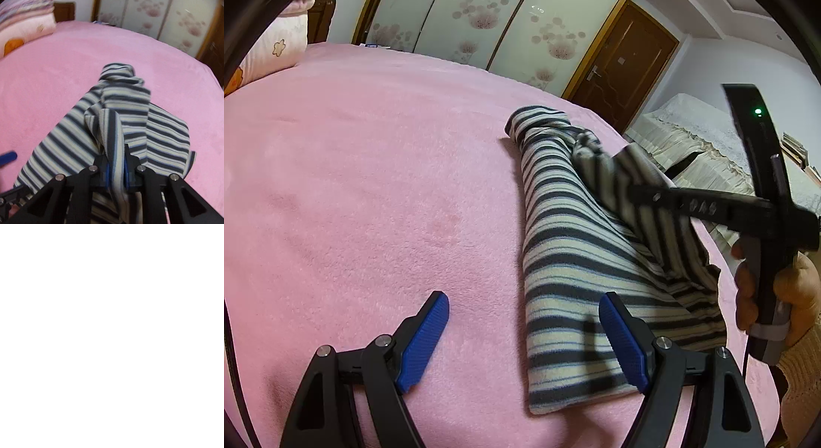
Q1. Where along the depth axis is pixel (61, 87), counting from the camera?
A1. 10.0in

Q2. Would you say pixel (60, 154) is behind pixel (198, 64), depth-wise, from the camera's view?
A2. No

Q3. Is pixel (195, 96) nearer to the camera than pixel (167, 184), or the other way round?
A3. Pixel (167, 184)

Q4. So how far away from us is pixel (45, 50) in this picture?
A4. 16.7in

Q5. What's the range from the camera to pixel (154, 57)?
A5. 19.7in

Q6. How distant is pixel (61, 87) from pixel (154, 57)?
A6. 19.2in

